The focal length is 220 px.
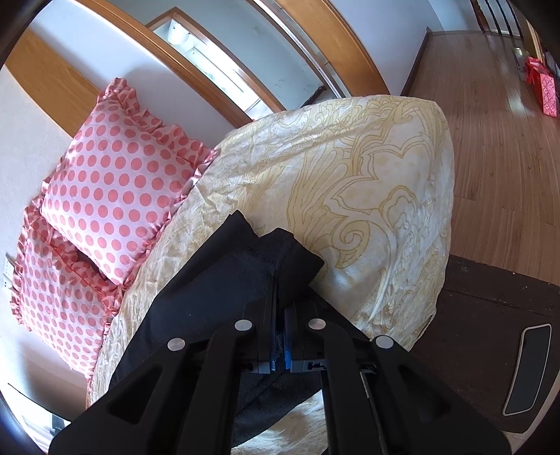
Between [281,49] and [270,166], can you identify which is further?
[281,49]

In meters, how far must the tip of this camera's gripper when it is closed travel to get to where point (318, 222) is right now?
0.049

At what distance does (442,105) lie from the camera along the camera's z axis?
0.969 meters

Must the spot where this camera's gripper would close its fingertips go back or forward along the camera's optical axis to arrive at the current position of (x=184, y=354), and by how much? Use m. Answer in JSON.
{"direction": "back", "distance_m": 0.069}

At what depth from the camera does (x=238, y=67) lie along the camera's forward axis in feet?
5.950

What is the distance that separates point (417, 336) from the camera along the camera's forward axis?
248mm

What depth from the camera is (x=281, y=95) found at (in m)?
2.181

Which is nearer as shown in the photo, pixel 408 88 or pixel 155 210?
pixel 155 210

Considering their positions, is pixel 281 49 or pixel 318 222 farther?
pixel 281 49

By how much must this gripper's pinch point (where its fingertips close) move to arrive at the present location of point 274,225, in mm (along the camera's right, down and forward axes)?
(-4, -38, 43)

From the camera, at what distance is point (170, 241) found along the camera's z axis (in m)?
0.333

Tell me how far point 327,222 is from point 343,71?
1437 mm

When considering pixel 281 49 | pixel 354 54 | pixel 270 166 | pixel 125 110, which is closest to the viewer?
pixel 270 166

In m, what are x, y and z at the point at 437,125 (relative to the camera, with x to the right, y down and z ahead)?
(0.125, -0.080, 0.122)

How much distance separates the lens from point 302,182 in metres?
0.179

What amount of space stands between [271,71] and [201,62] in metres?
0.849

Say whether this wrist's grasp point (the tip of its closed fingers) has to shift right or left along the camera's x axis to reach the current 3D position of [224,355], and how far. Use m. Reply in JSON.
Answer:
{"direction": "left", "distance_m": 0.019}

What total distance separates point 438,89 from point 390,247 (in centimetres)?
184.3

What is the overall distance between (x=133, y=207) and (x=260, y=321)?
450mm

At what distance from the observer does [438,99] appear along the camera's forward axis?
1.012m

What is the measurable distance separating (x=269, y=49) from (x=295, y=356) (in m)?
2.734

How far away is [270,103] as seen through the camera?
7.183 ft

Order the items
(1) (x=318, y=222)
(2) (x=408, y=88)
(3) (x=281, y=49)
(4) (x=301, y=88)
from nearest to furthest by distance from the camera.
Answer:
(1) (x=318, y=222) < (2) (x=408, y=88) < (3) (x=281, y=49) < (4) (x=301, y=88)

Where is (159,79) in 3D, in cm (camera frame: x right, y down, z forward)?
(-36.5, -45.5, 47.0)

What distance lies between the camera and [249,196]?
9.02 inches

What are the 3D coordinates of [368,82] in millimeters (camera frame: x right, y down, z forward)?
(576, -935, 1066)

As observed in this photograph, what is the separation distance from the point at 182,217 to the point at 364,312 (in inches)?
13.58
